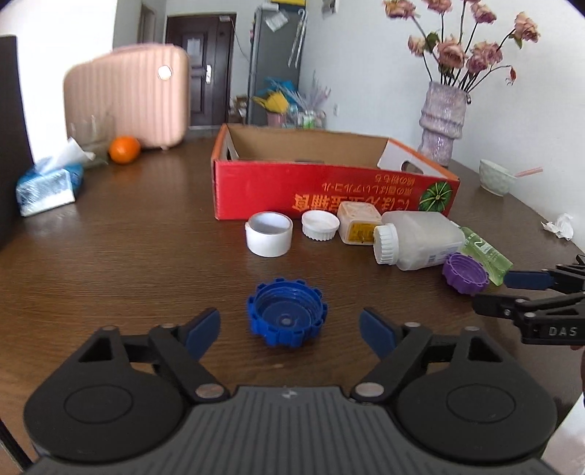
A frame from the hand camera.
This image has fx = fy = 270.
Question: Camera distance of the surface at (295, 263)?
Answer: The surface at (295, 263) appears at a camera distance of 25.1 cm.

Question: Which of the surface at (192, 127) and the surface at (64, 208) is at the front, depth-wise?
Answer: Of the surface at (64, 208) and the surface at (192, 127), the one nearer the lens is the surface at (64, 208).

Question: Estimate, in the real 3D scene, the distance from the surface at (192, 127) to the surface at (144, 180).
Answer: Measured in 3D, the distance from the surface at (192, 127) to the surface at (144, 180) is 461.5 cm.

Question: Is it the surface at (211, 89) or the surface at (429, 206) that's farther from the camera?
Answer: Between the surface at (429, 206) and the surface at (211, 89), the one that lies farther from the camera is the surface at (211, 89).

Question: Compute the depth of the surface at (144, 180) in camera coordinates.
Answer: The z-distance from the camera to the surface at (144, 180) is 38.5 cm.

Question: what depth is the surface at (216, 54) at
Answer: The surface at (216, 54) has a depth from the camera of 363.8 cm.

